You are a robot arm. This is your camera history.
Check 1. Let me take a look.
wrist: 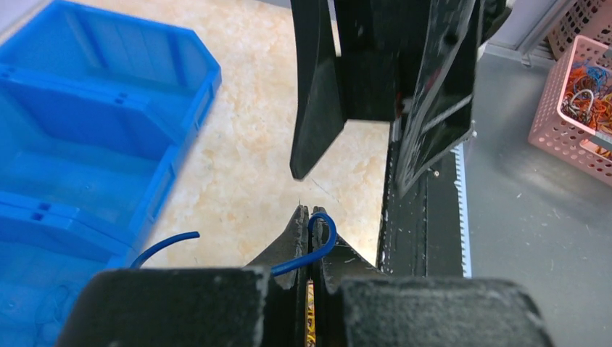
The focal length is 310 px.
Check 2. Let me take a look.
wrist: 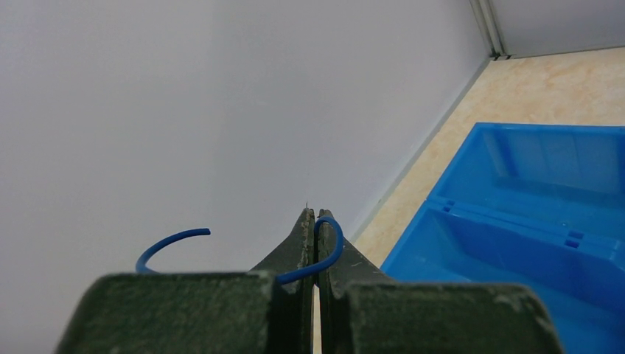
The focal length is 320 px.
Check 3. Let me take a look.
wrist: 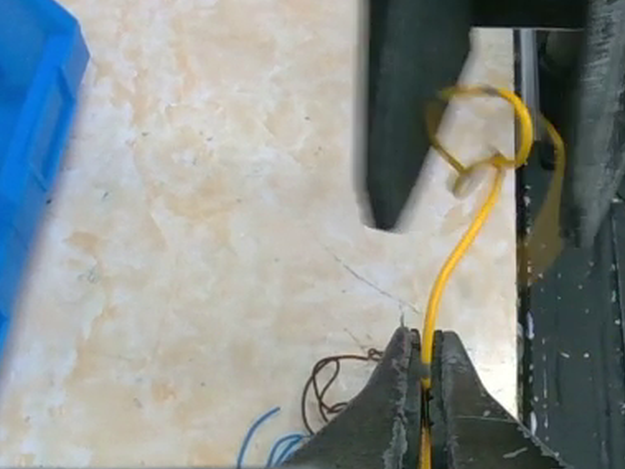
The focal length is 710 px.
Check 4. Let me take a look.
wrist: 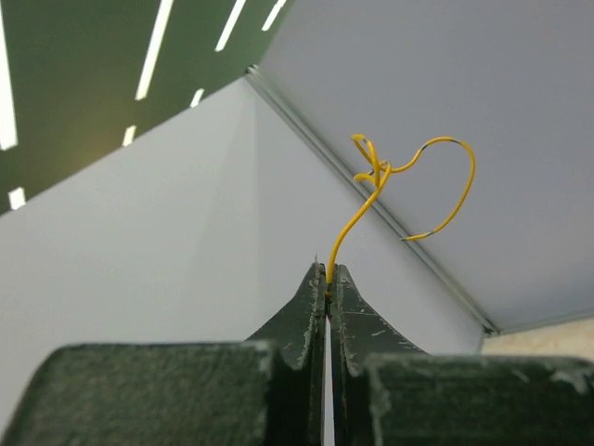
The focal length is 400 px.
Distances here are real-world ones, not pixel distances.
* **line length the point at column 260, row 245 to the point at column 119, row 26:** 2136 mm.
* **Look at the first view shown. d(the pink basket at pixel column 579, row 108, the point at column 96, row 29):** 819 mm.
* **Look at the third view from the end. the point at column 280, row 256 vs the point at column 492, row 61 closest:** The point at column 280, row 256.
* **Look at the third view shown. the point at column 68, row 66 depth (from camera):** 483 mm.
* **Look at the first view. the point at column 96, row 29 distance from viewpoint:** 472 mm.
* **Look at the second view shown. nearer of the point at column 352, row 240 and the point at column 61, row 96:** The point at column 61, row 96.
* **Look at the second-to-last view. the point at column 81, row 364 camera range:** 432 mm.
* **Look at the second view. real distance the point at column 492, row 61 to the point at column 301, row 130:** 511 mm.
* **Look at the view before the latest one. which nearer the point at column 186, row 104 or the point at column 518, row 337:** The point at column 518, row 337.
